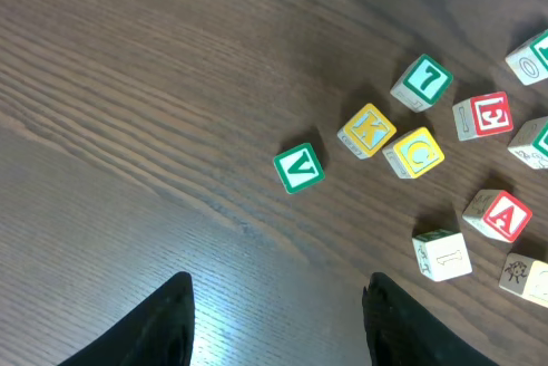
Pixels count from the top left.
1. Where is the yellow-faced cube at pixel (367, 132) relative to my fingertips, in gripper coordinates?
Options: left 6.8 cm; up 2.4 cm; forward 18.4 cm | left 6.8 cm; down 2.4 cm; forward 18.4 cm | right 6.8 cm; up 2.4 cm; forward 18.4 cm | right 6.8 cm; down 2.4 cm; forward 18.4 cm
right 6.8 cm; down 2.4 cm; forward 18.4 cm
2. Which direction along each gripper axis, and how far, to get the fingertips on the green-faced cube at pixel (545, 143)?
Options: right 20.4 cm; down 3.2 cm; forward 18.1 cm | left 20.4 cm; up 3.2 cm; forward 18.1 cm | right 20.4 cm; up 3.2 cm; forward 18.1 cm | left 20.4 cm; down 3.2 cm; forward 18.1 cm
right 20.4 cm; down 3.2 cm; forward 18.1 cm
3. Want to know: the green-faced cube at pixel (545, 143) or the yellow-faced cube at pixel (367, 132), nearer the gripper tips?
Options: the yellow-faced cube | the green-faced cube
the yellow-faced cube
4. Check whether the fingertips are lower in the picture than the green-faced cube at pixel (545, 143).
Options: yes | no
yes
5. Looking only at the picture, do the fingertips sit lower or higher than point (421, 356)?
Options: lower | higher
higher
